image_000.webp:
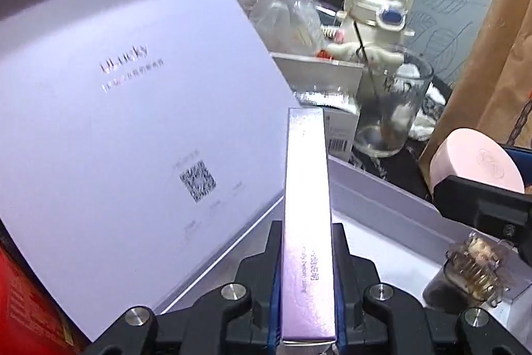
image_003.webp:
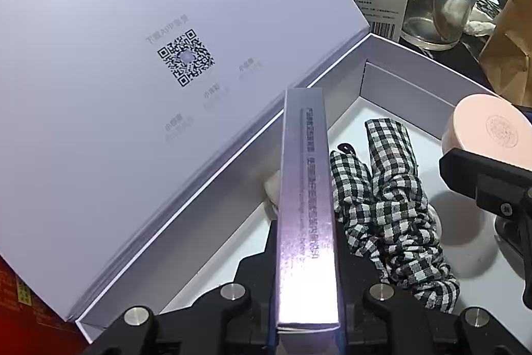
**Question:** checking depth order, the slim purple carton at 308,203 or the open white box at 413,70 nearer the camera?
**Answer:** The slim purple carton

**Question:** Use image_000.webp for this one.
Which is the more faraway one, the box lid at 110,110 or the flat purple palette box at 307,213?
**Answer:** The box lid

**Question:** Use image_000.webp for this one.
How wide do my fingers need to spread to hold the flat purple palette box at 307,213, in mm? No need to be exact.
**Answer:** 14 mm

